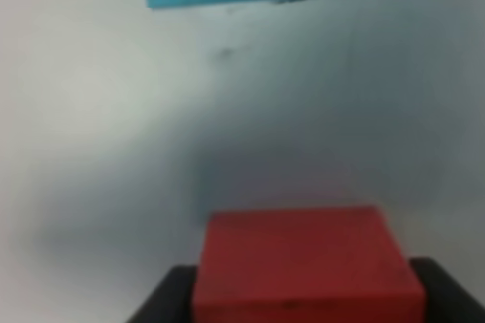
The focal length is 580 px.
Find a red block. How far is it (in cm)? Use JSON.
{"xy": [309, 290], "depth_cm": 10.6}
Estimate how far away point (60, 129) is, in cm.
12.6
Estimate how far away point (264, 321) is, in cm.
10.4
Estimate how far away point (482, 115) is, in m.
0.131
